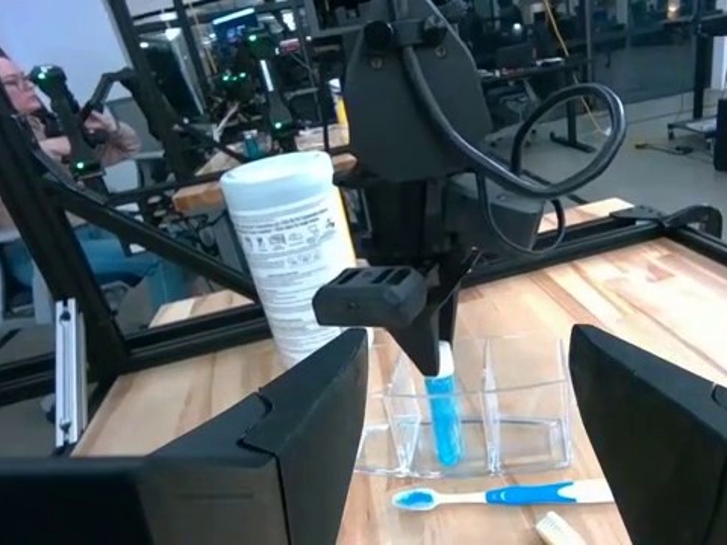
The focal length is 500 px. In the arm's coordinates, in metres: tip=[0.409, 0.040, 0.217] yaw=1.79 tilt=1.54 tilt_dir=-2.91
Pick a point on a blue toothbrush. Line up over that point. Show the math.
Blue toothbrush: at (499, 495)
Spot straight below the gripper: below the image
Offset right in the image ≈ -0.010 m
Offset up in the image ≈ 0.158 m
Image right, in the arm's axes = (cos(yaw), sin(yaw)) = (cos(1.79), sin(1.79)) = (-0.217, 0.976)
Image up, in the arm's axes = (-sin(yaw), cos(yaw)) = (-0.976, -0.217)
Move = offset right × image right + offset up × image up = -0.010 × (-0.217, 0.976) + 0.158 × (-0.976, -0.217) = (-0.152, -0.044) m
New position = tip + move = (0.409, 0.040) + (-0.152, -0.044) = (0.257, -0.004) m
Length of the move = √((-0.152)² + (-0.044)²) = 0.158 m
Lined up before moving (within 0.02 m)? 0.158 ≥ 0.02, so no
